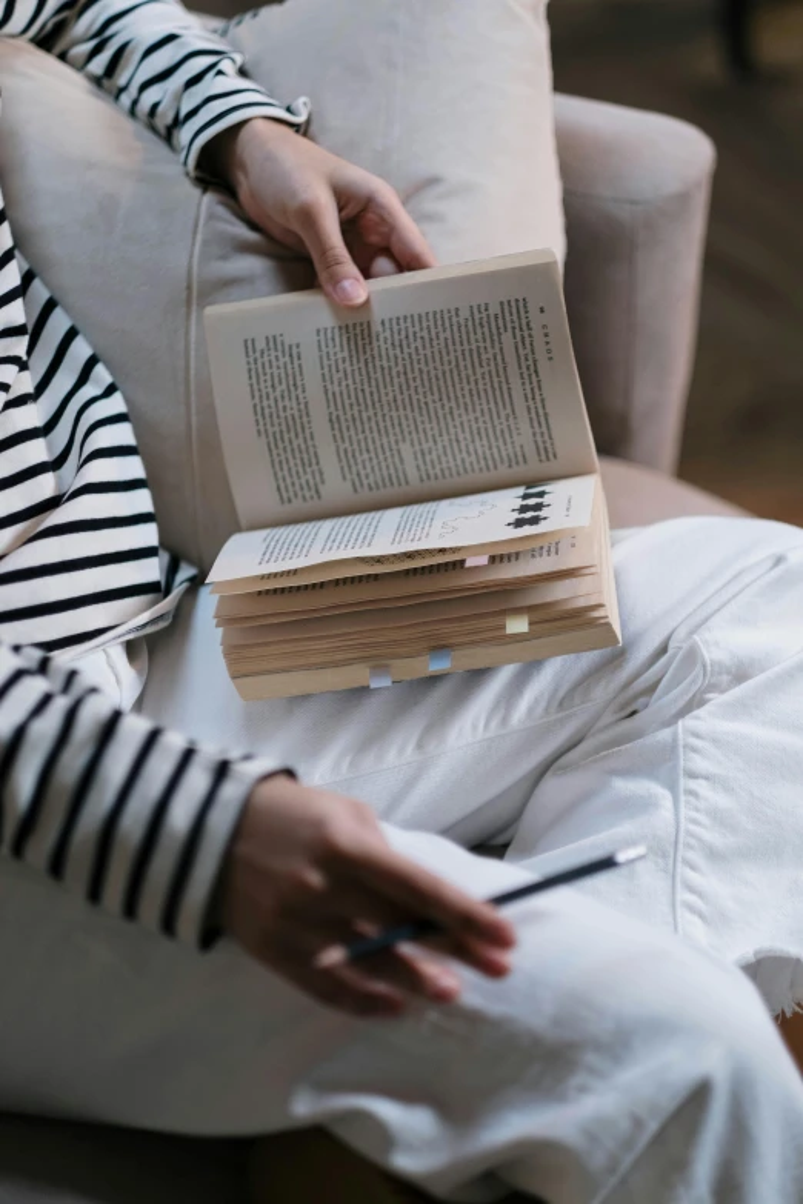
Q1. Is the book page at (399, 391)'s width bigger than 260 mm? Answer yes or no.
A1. No.

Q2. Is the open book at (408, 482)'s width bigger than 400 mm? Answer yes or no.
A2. No.

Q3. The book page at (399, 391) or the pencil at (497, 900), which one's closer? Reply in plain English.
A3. The closer one is the pencil.

